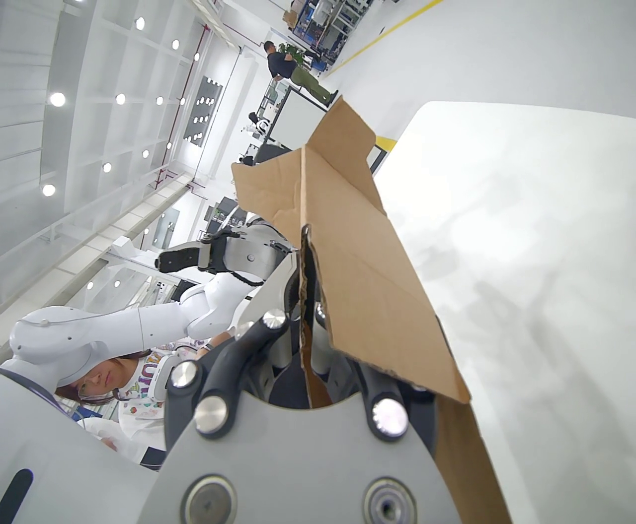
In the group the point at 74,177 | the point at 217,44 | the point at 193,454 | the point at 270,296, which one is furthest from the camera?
the point at 217,44

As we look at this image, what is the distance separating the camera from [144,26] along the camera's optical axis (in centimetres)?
409.6

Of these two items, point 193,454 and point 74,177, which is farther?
point 74,177

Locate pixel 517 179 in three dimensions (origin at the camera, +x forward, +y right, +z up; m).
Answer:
(0.261, 0.245, 0.083)

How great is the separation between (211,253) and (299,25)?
241.52 inches

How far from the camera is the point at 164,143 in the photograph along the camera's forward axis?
628.8cm

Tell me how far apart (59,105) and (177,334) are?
5.337 meters

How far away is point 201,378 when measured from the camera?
69 millimetres

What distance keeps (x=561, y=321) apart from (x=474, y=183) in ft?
0.666

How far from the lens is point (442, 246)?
0.328 m

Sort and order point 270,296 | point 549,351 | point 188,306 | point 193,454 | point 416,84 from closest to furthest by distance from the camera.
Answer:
1. point 193,454
2. point 270,296
3. point 549,351
4. point 188,306
5. point 416,84

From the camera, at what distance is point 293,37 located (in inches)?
187.78

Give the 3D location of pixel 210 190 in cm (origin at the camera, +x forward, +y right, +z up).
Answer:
(649.6, -273.1, 165.8)

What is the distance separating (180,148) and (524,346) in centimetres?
782.1

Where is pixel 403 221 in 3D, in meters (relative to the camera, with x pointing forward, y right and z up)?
(0.423, 0.168, 0.052)

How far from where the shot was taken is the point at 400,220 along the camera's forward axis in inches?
16.98

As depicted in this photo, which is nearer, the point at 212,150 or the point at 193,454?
the point at 193,454

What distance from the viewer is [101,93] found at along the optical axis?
396.1 cm

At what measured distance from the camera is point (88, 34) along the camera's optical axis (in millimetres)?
3231

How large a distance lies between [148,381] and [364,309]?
101.1cm

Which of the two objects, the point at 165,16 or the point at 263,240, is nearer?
the point at 263,240

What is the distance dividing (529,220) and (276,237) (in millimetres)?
276

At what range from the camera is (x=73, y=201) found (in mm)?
4323
